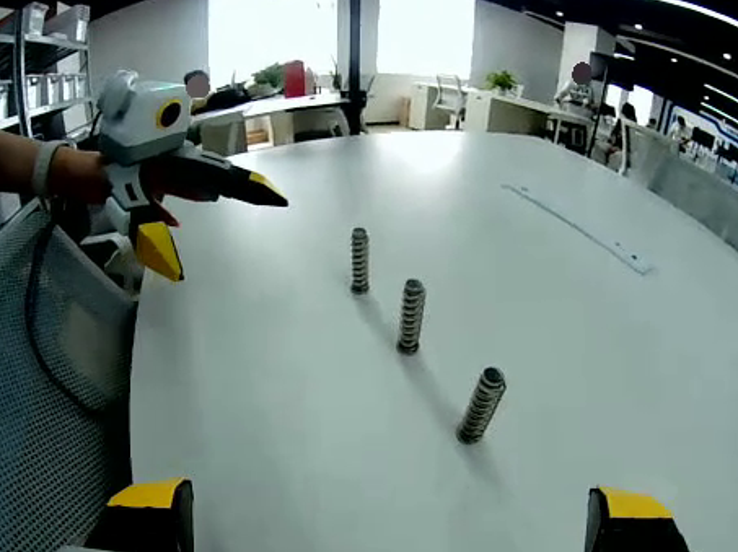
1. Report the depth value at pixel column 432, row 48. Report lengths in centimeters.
382.0 centimeters.
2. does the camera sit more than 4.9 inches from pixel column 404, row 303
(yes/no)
Yes.
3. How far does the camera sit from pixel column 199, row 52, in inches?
122.4 inches.
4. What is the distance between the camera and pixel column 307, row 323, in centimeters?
27.3 centimeters.
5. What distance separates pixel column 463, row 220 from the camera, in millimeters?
430 millimeters.
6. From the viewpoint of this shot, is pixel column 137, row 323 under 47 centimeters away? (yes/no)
Yes.
